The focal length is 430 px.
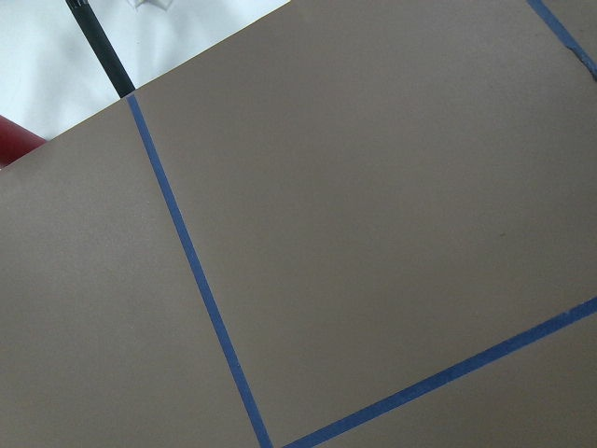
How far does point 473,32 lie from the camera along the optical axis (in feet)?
1.370

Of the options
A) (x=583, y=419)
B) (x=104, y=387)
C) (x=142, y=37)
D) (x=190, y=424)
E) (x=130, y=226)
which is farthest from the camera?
(x=142, y=37)

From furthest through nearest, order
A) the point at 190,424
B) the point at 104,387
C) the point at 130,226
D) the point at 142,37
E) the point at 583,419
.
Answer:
the point at 142,37 → the point at 130,226 → the point at 104,387 → the point at 190,424 → the point at 583,419

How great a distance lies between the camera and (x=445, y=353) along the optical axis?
0.359 m

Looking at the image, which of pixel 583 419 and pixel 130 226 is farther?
pixel 130 226

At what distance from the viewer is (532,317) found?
350 millimetres

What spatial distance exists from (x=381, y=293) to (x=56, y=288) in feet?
1.107

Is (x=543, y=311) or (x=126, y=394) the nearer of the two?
(x=543, y=311)

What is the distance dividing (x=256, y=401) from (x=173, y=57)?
476mm

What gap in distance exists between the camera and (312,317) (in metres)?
0.390

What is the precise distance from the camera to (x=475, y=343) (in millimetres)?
355

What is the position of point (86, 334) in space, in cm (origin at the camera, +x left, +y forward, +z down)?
(21.4, 43.7, 10.9)

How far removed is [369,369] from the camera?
0.369 m

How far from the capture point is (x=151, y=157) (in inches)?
18.44

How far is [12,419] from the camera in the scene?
433 millimetres

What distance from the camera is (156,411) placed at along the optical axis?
40.2cm

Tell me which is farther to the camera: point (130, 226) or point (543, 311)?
point (130, 226)

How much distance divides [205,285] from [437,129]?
26.4cm

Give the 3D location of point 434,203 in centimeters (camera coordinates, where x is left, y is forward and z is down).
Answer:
(-12.1, 38.9, -2.1)

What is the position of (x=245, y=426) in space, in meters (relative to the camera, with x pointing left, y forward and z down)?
(0.047, 0.381, 0.175)

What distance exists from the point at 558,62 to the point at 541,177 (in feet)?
0.369

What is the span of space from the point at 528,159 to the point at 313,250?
0.205 metres

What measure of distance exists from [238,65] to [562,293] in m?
0.379
